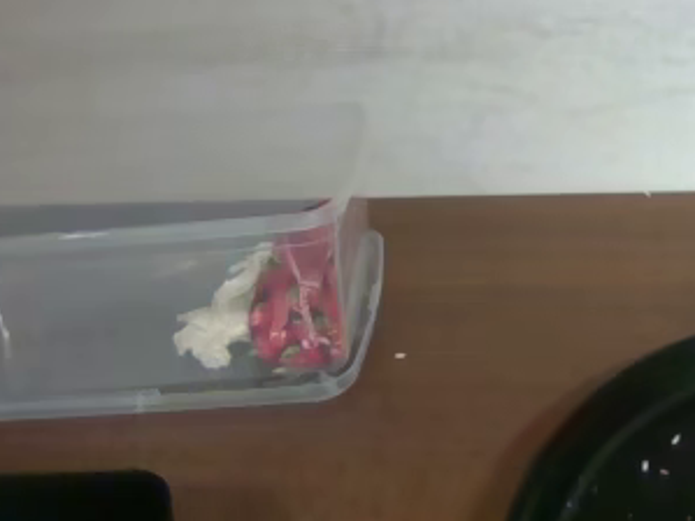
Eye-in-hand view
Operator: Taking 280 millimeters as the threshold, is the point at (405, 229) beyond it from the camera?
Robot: Yes
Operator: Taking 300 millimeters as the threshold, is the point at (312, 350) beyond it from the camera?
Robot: Yes
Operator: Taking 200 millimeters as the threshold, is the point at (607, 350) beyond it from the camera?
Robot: Yes
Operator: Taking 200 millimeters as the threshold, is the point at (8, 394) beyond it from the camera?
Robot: Yes
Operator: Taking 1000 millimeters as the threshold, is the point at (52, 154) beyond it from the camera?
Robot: No
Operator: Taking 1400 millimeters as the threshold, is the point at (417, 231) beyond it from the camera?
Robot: No
